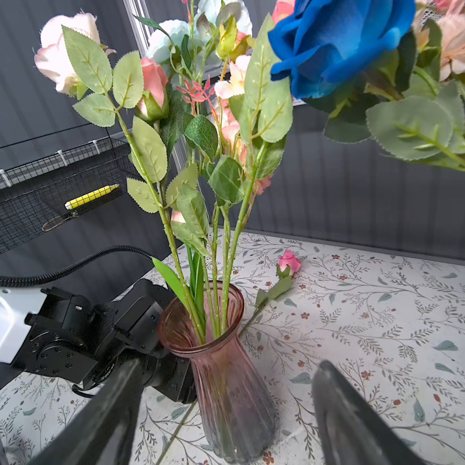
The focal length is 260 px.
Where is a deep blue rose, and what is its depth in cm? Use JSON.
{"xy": [330, 39], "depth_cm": 13.2}
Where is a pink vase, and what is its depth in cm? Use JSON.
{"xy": [237, 407], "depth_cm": 30.6}
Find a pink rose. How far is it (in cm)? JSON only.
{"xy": [152, 109], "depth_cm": 28.3}
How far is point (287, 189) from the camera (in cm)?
75.0
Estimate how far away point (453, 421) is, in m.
0.324
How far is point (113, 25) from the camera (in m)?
0.728
